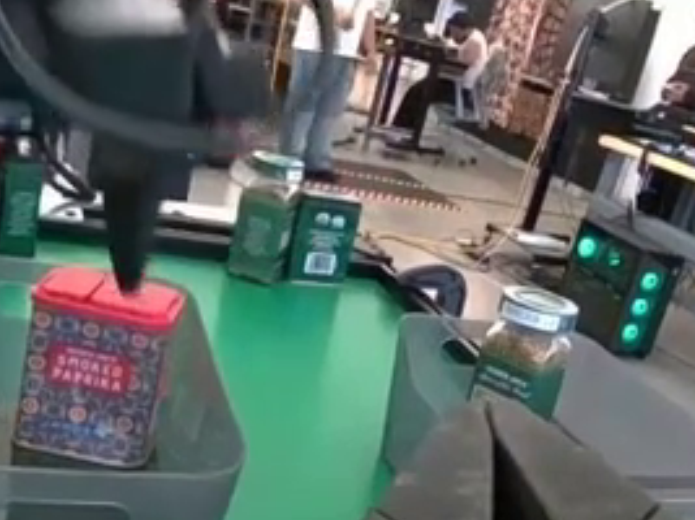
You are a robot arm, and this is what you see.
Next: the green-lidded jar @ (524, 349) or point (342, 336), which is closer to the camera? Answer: green-lidded jar @ (524, 349)
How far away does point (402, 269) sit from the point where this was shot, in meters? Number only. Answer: 0.83
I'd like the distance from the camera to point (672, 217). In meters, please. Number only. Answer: 3.75
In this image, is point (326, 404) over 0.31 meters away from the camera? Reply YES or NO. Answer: YES
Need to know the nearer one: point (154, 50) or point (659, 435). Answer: point (154, 50)
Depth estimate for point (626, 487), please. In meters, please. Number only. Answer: 0.08
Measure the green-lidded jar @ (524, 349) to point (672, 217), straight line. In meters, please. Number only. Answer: 3.56
